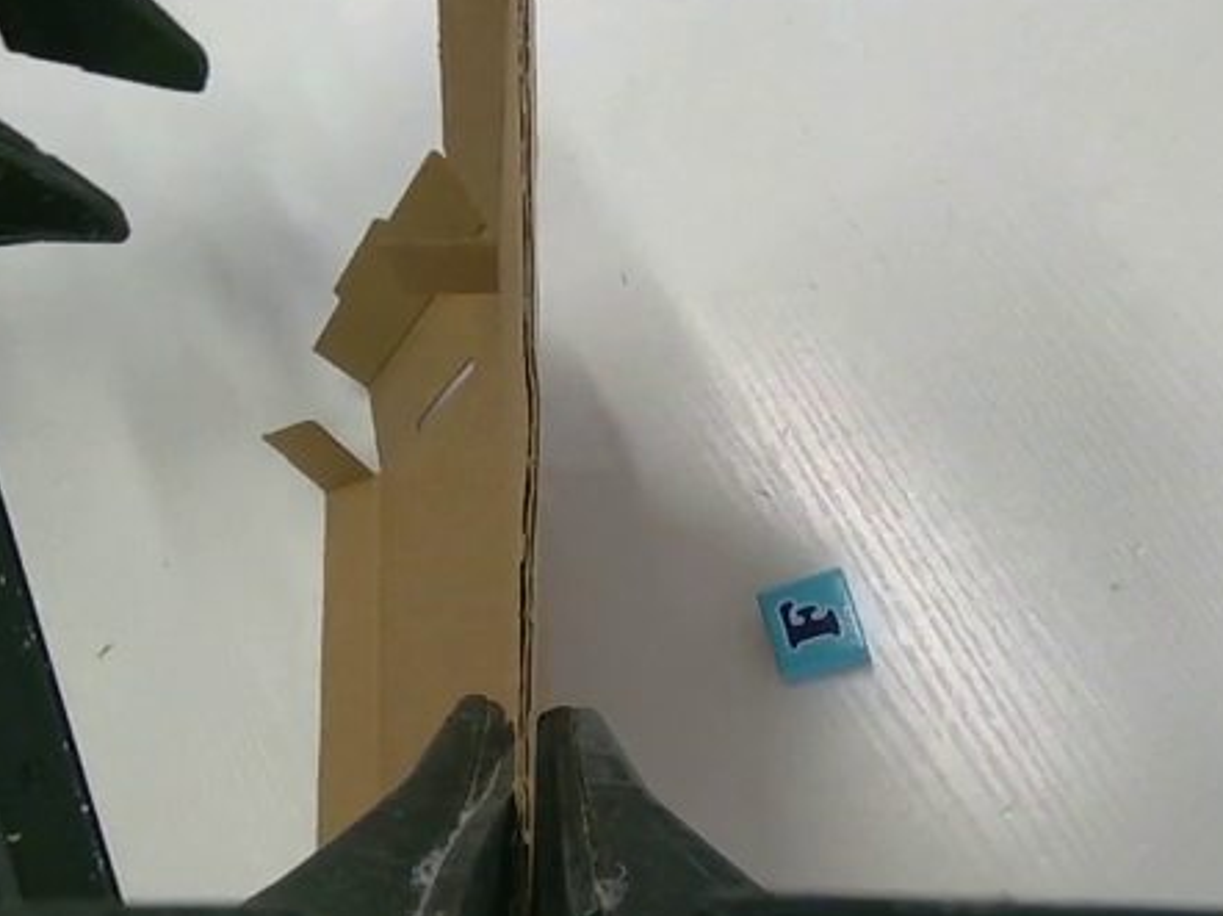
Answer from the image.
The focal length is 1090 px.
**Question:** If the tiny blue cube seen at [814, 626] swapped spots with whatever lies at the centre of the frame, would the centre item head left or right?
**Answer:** Right

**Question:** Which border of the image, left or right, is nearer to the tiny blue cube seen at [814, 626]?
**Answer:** Right

